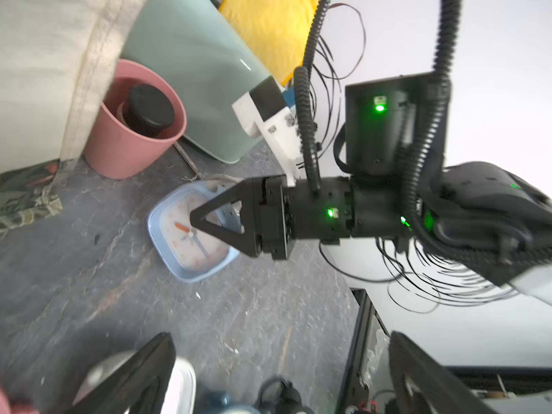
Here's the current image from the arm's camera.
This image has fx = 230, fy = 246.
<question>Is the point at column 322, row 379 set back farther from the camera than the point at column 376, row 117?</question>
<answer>Yes</answer>
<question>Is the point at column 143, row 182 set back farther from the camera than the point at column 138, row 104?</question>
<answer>Yes</answer>
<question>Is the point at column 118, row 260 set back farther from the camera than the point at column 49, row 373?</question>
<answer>Yes</answer>
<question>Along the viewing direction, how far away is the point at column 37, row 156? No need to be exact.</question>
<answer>15cm</answer>
